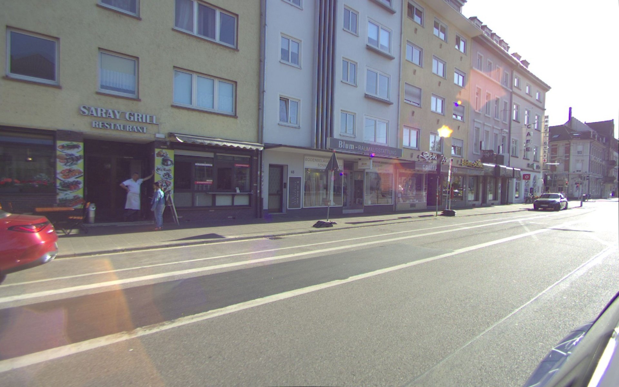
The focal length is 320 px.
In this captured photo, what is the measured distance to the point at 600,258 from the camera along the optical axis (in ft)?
23.6

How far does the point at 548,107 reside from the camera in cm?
4096

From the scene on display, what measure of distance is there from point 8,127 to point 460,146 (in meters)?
28.3

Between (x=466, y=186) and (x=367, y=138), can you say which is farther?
(x=466, y=186)

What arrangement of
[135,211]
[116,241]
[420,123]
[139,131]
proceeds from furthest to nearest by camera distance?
[420,123]
[135,211]
[139,131]
[116,241]

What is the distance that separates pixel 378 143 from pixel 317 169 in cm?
359

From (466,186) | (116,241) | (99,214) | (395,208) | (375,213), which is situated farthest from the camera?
(466,186)

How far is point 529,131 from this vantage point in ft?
117

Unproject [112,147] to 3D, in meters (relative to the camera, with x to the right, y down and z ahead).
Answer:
(-7.21, -1.53, 12.00)

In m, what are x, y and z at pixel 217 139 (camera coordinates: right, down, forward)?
(-3.35, -1.84, 12.23)

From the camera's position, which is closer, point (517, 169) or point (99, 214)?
point (99, 214)

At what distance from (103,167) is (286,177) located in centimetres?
817

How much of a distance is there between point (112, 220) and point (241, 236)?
4.76 m

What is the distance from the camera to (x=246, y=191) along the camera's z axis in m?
13.6

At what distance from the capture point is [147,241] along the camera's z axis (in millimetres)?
8669

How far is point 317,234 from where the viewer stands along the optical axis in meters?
10.8

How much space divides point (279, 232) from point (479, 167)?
21.2 m

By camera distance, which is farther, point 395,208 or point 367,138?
point 395,208

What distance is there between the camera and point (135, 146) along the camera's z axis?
1250 centimetres

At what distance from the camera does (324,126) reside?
16.3 meters

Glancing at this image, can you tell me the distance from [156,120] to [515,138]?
129 ft

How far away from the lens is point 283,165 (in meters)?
15.4

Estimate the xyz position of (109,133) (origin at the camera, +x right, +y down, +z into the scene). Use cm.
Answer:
(-647, -177, 1057)
